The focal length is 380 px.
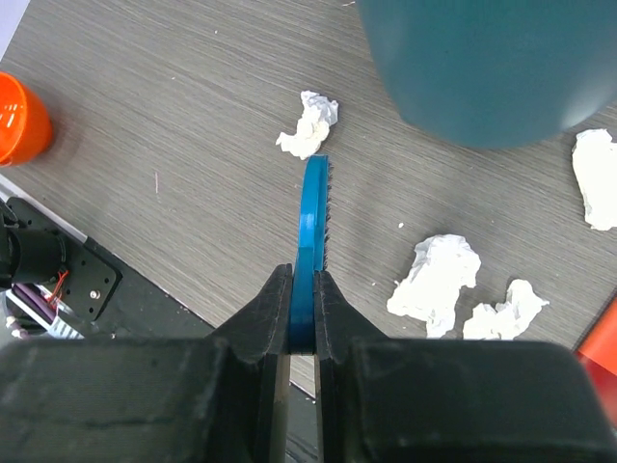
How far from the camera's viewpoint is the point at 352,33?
15.36 inches

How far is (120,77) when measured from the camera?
461 mm

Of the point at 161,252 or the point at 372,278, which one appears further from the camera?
the point at 161,252

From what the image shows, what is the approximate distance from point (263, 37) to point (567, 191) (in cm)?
34.2

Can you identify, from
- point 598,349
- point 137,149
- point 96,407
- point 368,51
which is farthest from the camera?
point 137,149

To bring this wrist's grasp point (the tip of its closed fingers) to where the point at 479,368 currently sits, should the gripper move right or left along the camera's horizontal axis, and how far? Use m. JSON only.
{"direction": "right", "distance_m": 0.018}

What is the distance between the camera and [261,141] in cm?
40.7

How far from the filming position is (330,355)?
66 millimetres

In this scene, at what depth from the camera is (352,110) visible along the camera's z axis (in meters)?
0.384

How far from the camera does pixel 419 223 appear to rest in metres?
0.359

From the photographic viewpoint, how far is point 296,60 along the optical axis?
1.325 ft

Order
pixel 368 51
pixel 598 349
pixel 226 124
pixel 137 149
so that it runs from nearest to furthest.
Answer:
pixel 598 349 → pixel 368 51 → pixel 226 124 → pixel 137 149

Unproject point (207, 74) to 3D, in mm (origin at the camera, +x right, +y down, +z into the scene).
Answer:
(-117, -179, 430)

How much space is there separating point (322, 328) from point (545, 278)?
0.316 meters

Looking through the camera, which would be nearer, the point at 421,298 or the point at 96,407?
the point at 96,407

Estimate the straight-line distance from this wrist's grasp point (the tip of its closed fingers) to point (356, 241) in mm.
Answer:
229

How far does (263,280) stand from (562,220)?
28.4 centimetres

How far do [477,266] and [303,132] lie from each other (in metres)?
0.201

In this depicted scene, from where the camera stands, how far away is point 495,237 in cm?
34.1

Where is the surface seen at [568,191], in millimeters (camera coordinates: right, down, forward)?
(227, -35, 329)

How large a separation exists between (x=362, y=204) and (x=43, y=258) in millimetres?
357

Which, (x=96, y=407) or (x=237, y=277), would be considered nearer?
(x=96, y=407)

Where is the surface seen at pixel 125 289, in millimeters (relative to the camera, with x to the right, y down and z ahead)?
(-214, 68, 436)

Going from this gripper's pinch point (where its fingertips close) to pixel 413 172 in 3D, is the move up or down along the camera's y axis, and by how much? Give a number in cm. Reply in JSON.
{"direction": "up", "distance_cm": 7.5}

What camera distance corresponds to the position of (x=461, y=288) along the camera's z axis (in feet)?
1.133

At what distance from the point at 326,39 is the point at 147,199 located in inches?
10.53

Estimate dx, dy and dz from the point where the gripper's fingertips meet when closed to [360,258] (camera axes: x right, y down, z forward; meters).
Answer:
(0.052, 0.009, 0.221)
